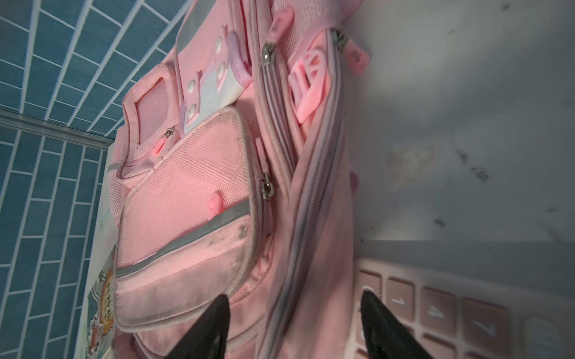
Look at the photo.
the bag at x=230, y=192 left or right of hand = left
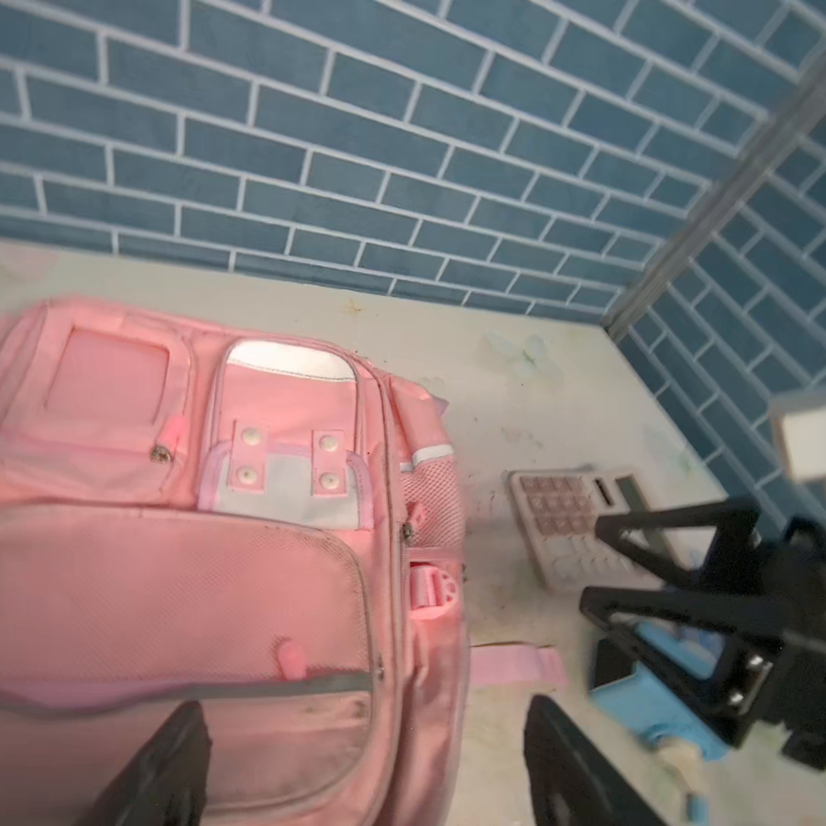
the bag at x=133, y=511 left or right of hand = left
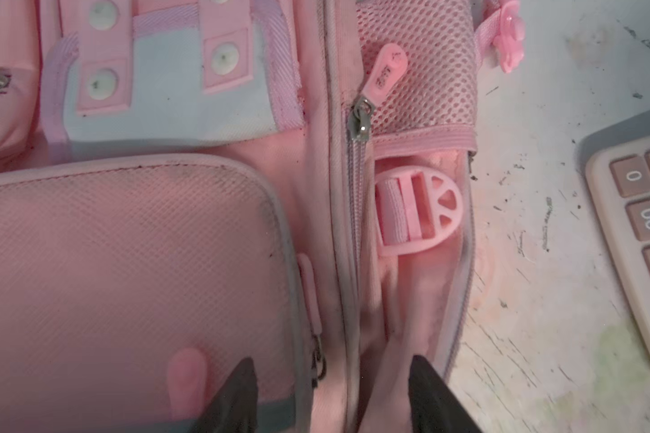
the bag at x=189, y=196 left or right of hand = left
